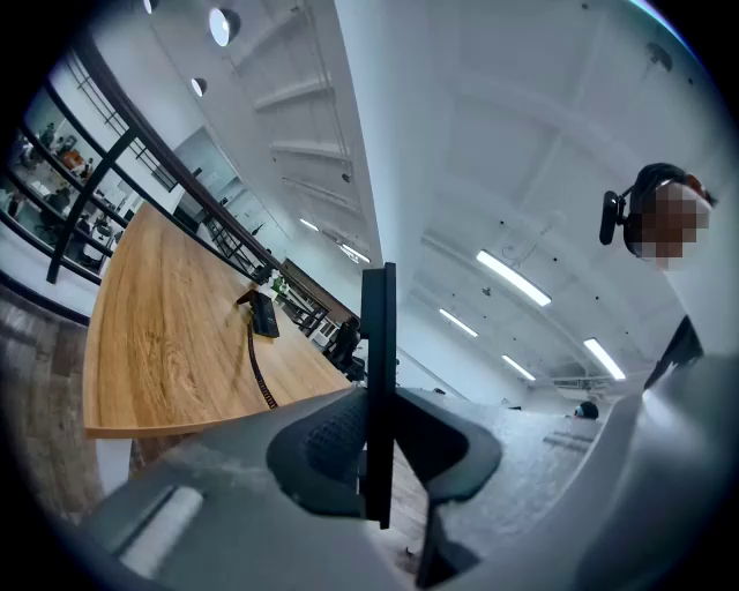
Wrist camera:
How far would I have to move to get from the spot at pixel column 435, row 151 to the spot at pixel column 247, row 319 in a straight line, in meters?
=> 3.01
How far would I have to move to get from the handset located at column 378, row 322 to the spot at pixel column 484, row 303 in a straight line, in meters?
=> 4.74
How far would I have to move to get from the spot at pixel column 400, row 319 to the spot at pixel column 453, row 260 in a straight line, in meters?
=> 2.68
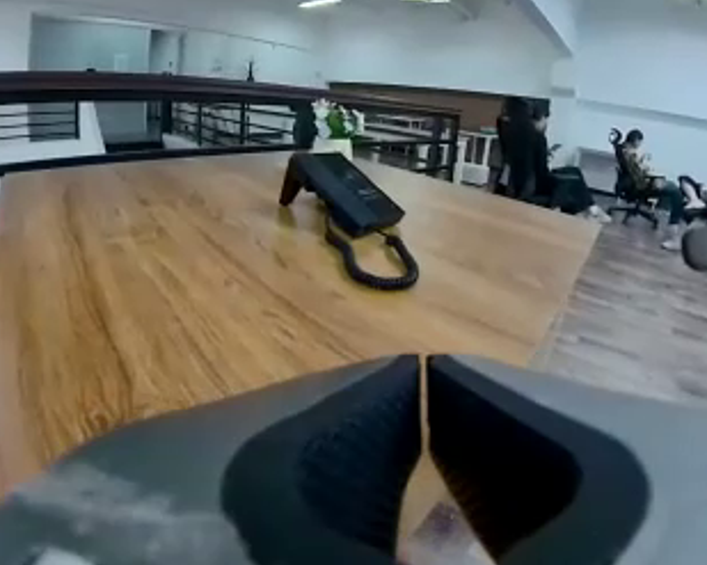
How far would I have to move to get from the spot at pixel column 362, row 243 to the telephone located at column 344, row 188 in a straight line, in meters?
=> 0.12
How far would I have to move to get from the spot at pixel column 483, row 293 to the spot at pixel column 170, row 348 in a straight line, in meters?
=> 0.33
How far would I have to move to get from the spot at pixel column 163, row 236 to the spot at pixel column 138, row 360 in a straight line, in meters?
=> 0.25
